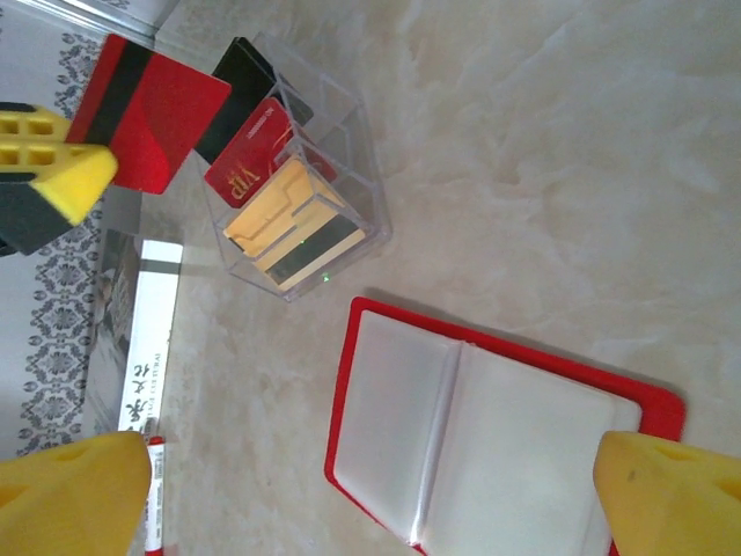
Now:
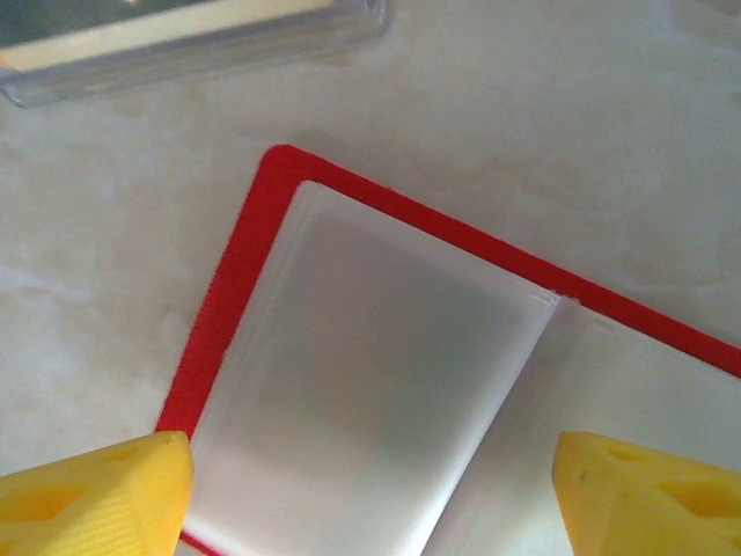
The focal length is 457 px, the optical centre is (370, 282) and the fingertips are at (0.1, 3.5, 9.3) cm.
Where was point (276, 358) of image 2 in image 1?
[361, 393]
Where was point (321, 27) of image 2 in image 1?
[369, 244]
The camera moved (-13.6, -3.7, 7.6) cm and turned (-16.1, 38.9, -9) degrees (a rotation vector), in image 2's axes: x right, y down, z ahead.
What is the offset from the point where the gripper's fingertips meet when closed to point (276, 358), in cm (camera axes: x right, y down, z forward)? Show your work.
Same point in image 1: (361, 393)
Lens distortion: small
With the camera's turn undone = (361, 393) rotated by (16.1, -38.9, 9) degrees = (-21, 237)
Parallax in x = -21 - 276 = -297 px
Pixels from centre = -21 - 370 = -391 px
Depth = (focal length * move right - pixels from centre * move ahead) / parallax = (457 * (-13.6) - (-391) * 7.6) / (-297) = (-6215.2 - (-2971.6)) / (-297) = -3243.6 / (-297) = 10.9 cm
Right of the camera = (x - centre x) * depth / focal length = (276 - 370) * 10.9 / 457 = -2.2 cm
Down from the camera = (y - centre y) * depth / focal length = (358 - 282) * 10.9 / 457 = 1.8 cm
Offset = (right, down, depth) - fingertips = (-2.2, 1.8, 10.9) - (0.1, 3.5, 9.3) = (-2.3, -1.7, 1.6) cm
Between the fingers? no
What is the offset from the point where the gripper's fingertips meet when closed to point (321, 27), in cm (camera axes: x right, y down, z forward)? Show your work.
Same point in image 1: (369, 244)
Lens distortion: small
With the camera's turn undone = (369, 244) rotated by (16.1, -38.9, 9) degrees = (5, 39)
Parallax in x = 5 - 321 = -316 px
Pixels from centre = 5 - 370 = -365 px
Depth = (focal length * move right - pixels from centre * move ahead) / parallax = (457 * (-13.6) - (-365) * 7.6) / (-316) = (-6215.2 - (-2774)) / (-316) = -3441.2 / (-316) = 10.9 cm
Right of the camera = (x - centre x) * depth / focal length = (321 - 370) * 10.9 / 457 = -1.2 cm
Down from the camera = (y - centre y) * depth / focal length = (27 - 282) * 10.9 / 457 = -6.1 cm
Offset = (right, down, depth) - fingertips = (-1.2, -6.1, 10.9) - (0.1, 3.5, 9.3) = (-1.3, -9.6, 1.6) cm
Between the fingers? no
